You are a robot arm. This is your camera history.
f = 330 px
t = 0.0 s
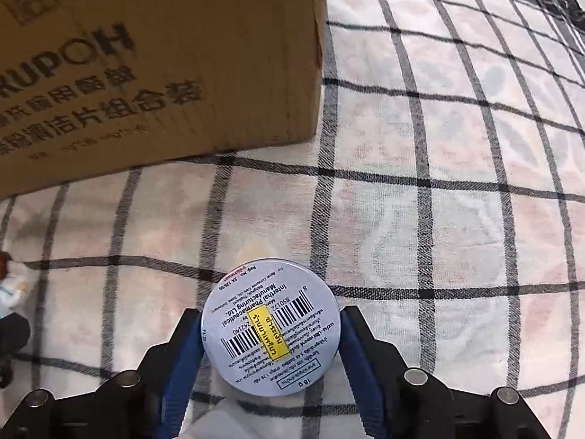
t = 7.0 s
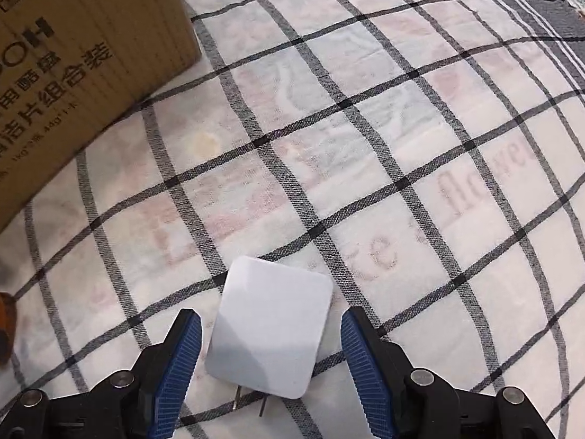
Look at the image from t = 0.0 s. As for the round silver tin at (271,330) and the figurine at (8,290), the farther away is the figurine.
